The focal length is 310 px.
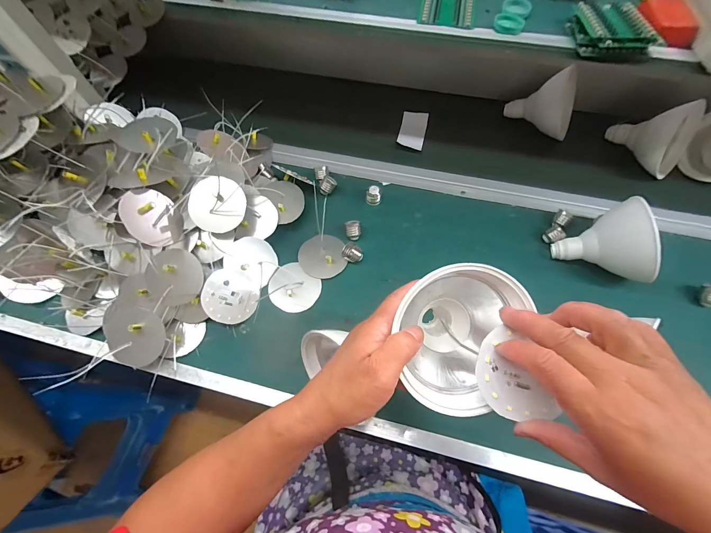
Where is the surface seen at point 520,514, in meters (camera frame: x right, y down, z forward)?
(0.228, 0.343, 0.428)

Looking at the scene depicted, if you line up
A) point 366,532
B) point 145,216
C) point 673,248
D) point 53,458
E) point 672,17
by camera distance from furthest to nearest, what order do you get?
1. point 672,17
2. point 53,458
3. point 673,248
4. point 145,216
5. point 366,532

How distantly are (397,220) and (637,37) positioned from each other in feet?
2.182

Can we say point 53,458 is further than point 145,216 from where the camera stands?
Yes

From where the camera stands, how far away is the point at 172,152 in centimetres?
47.2

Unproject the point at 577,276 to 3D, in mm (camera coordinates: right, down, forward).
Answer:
(336, 15, 470)

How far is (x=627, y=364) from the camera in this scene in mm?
177

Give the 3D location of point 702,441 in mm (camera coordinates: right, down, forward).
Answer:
(172, 87, 154)

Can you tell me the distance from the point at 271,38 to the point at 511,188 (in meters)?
0.540

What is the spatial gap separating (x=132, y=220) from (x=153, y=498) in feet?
0.952

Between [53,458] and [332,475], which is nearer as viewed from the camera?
[332,475]

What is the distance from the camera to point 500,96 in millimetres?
593

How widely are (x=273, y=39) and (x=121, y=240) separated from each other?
1.584 ft

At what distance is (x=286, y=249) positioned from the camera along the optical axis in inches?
18.90

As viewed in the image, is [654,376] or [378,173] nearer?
[654,376]

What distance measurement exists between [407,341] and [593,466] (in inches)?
5.07

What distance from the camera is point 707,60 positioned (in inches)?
24.69

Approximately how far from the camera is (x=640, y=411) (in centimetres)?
16.1

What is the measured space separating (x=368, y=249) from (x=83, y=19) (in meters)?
0.655

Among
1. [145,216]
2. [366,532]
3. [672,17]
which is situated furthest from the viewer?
[672,17]

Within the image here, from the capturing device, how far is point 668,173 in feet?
1.799

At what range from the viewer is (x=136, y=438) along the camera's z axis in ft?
3.005

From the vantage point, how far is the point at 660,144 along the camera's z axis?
0.499m
